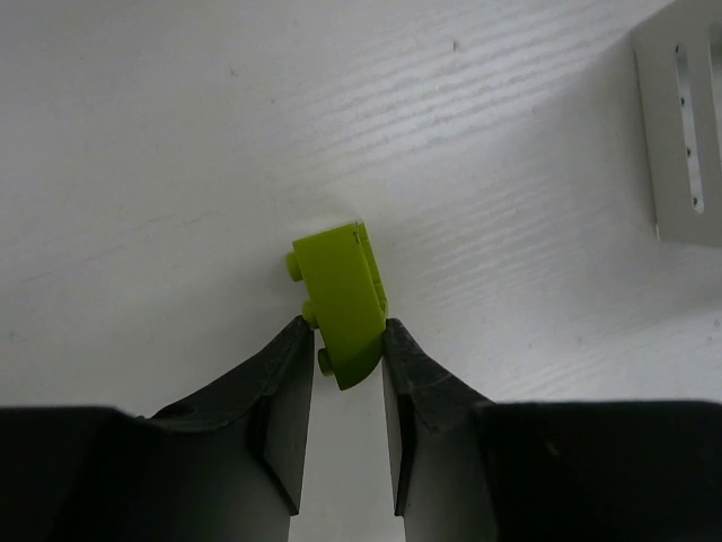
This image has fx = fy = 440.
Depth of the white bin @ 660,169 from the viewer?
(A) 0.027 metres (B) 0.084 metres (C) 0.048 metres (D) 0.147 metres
D
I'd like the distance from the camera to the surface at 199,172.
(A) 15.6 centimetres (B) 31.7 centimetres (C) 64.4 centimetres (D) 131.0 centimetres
A
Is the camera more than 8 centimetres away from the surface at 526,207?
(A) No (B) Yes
B
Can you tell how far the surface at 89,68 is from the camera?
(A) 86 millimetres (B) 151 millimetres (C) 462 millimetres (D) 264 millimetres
B
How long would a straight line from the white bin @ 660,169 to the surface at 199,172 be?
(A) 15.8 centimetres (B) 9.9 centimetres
A
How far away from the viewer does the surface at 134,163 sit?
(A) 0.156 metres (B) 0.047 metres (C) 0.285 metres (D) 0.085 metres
A
